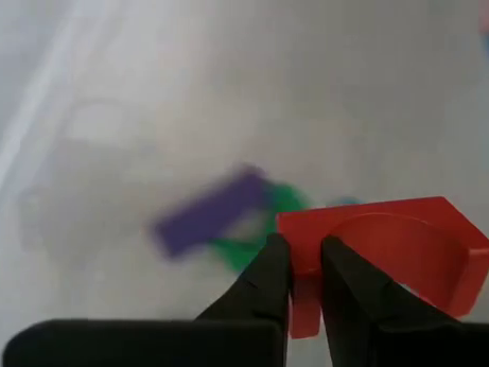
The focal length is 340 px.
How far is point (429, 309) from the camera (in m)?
0.063
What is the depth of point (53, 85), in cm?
18.1
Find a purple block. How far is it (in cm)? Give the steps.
Location: (197, 224)
Edge pixels: (163, 244), (267, 181)
Size in the image = √((267 - 163)² + (244 - 181)²) = 122 px
Real size ≈ 7.4 cm
Distance from the camera = focal length · real size / size in the image = 340 · 7.4 / 122 = 20.6 cm
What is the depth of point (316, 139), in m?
0.255
